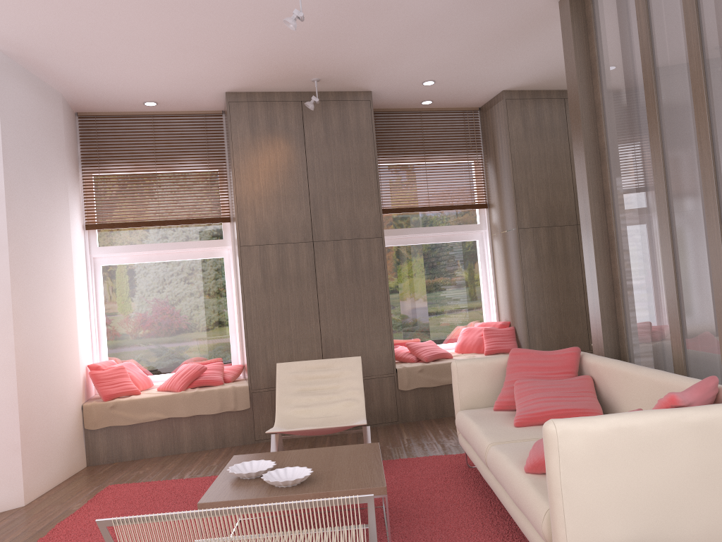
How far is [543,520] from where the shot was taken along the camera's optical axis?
7.44 feet

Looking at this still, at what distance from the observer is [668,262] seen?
3.39 metres

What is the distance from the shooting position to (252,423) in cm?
568

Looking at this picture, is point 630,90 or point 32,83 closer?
point 630,90

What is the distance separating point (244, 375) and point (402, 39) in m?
3.50

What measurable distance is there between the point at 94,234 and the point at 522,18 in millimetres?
4320

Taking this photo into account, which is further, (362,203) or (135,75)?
(362,203)

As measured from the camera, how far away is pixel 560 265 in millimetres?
6498

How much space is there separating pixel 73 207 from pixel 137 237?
71 centimetres

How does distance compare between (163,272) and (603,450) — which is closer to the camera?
(603,450)

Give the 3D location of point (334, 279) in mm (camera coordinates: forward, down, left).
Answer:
(5935, 84, 251)

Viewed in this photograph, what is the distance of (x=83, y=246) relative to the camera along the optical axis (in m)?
5.93

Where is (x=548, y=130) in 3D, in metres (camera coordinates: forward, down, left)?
(6.56, -1.48, -1.96)

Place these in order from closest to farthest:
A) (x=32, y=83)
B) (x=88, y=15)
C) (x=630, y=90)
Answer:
(x=630, y=90) → (x=88, y=15) → (x=32, y=83)

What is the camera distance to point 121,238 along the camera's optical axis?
6140 millimetres

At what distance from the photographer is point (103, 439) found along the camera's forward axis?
212 inches

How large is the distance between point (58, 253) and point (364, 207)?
8.91ft

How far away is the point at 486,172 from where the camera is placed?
6.99 m

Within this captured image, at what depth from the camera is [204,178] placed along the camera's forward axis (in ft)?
20.6

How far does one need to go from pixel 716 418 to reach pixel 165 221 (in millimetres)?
5178

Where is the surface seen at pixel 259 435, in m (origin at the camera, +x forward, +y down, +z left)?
(5.69, 1.50, 0.92)

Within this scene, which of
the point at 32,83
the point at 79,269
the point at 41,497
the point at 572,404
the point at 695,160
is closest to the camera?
the point at 695,160

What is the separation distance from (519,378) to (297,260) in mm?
2566
